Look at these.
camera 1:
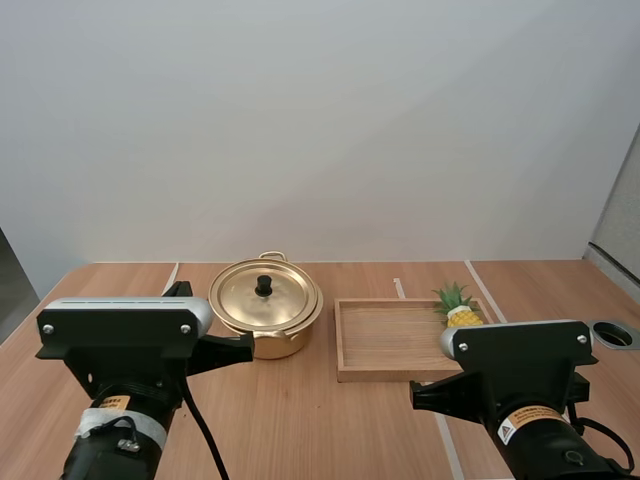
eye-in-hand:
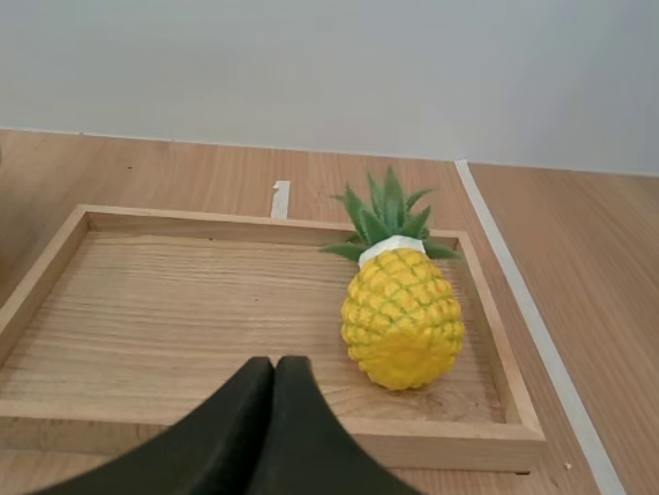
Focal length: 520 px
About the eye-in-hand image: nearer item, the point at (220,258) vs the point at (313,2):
The point at (220,258)
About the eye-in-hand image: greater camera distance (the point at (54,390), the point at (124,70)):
The point at (124,70)
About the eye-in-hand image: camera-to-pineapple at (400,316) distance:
8.9 in
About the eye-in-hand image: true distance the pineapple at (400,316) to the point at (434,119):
11.4 in
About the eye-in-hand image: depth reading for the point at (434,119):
18.4 in
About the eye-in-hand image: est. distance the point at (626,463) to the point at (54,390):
10.8 in
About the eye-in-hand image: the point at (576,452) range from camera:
9.8 in
